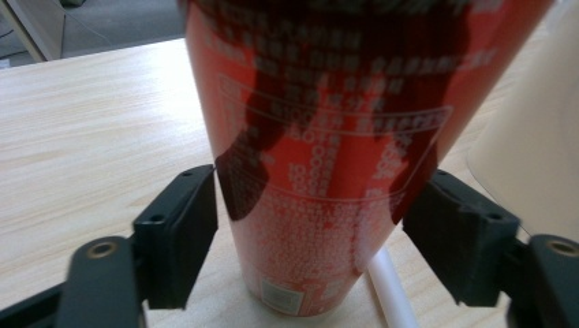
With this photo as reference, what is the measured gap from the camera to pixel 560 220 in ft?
0.47

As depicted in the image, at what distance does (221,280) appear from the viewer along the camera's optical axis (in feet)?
0.46

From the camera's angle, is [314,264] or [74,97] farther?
[74,97]

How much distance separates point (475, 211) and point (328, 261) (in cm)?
3.5

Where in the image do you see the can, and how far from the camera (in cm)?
(321,170), 4.3 cm

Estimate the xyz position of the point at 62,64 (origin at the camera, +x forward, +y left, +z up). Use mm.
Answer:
(240, 186, 81)

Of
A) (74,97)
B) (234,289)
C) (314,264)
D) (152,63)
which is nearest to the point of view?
(314,264)

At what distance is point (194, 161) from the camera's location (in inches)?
7.20

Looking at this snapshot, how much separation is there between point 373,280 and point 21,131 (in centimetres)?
23.4

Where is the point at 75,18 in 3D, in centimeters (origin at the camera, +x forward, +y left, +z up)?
(153.6, 111.8, 76.2)

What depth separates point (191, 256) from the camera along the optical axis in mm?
76

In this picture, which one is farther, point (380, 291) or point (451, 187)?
point (380, 291)

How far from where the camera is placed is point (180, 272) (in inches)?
2.68

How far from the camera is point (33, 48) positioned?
44.95 inches

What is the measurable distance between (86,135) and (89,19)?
1787 millimetres

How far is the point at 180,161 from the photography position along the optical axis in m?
0.18

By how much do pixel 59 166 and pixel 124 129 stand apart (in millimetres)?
43

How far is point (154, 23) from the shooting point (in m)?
1.55
